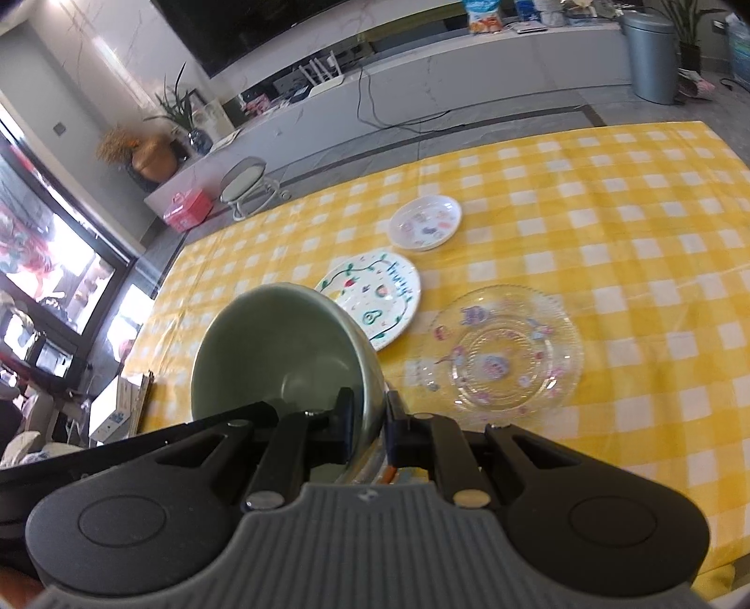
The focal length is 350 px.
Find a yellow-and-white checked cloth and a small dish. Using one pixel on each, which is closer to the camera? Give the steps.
Yellow-and-white checked cloth: pixel (628, 220), depth ~ 31.1 cm
Small dish: pixel (425, 223), depth ~ 44.3 cm
Compare the depths: 31.1 < 44.3
Answer: yellow-and-white checked cloth
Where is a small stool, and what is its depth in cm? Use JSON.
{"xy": [246, 180], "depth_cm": 147.5}
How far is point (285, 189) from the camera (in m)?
1.67
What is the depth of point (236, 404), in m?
0.16
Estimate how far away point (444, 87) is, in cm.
135.9
